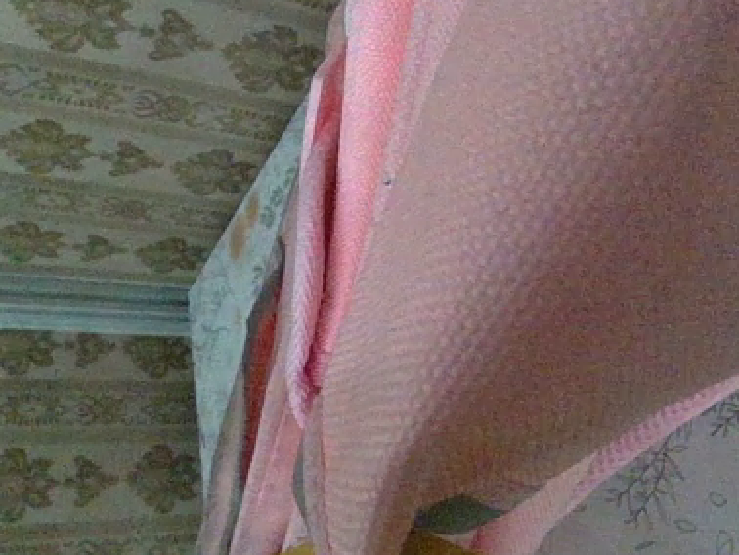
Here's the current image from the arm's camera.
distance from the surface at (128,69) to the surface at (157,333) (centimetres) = 34.7
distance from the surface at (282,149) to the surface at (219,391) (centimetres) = 22.6
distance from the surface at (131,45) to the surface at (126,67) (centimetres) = 2.1
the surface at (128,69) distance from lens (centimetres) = 53.6
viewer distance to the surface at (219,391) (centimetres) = 66.6
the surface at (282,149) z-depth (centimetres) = 57.7
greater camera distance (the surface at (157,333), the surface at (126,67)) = surface at (157,333)
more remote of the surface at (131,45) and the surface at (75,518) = surface at (75,518)
